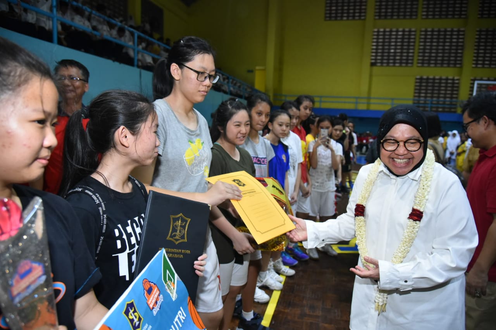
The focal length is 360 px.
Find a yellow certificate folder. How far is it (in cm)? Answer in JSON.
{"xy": [257, 206], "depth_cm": 133.4}
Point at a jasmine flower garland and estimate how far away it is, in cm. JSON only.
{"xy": [409, 225], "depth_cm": 118.9}
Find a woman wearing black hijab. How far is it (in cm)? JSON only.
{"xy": [403, 232], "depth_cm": 121.1}
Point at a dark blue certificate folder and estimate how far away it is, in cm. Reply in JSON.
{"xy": [174, 235], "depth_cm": 104.0}
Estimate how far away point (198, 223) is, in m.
1.105
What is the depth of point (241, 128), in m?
1.760
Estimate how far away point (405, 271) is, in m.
1.147
